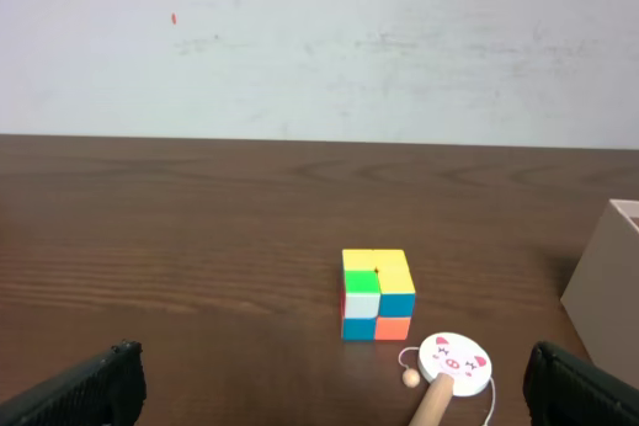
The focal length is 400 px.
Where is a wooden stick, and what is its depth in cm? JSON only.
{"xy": [429, 414], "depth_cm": 24.5}
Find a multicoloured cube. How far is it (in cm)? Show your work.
Pixel: (379, 297)
Edge pixels: (377, 250), (377, 339)
Apparent size = 339 − 250 = 89 px
Real size ≈ 6.7 cm
Depth = focal length × real size / apparent size = 400 × 6.7 / 89 = 30.1 cm
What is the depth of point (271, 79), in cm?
56.7
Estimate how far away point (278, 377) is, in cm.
27.9
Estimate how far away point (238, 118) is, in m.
0.601
